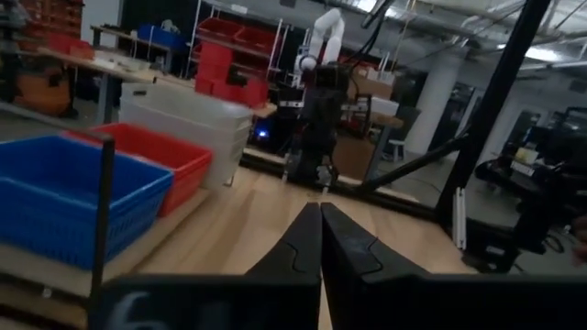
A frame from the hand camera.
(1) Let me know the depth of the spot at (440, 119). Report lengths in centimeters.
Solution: 458.4 cm.
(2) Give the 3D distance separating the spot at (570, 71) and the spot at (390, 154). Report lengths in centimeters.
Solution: 297.1 cm.
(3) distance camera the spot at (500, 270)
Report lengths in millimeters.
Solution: 772 mm.
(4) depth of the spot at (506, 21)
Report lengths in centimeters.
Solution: 430.5 cm.
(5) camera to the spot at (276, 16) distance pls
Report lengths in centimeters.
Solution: 427.1 cm.
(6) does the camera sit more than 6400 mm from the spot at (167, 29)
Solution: No.
